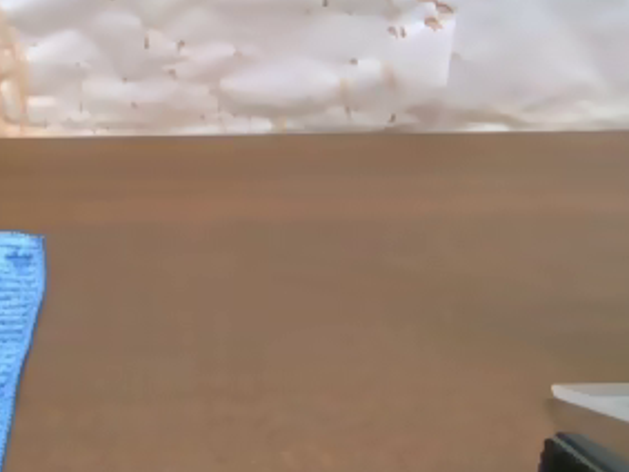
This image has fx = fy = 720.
From where the picture was taken, pixel (183, 421) is about thirteen inches away.
Straight-line distance, pixel (194, 18) to pixel (398, 201): nine inches.
Of the pair pixel (541, 94) and pixel (43, 375), the one farther out is pixel (541, 94).
Pixel (398, 201) and pixel (570, 10) differ in depth, and the closer of them is pixel (398, 201).
Comparing how far pixel (174, 459) and pixel (194, 18) are from the camera, the farther is pixel (194, 18).
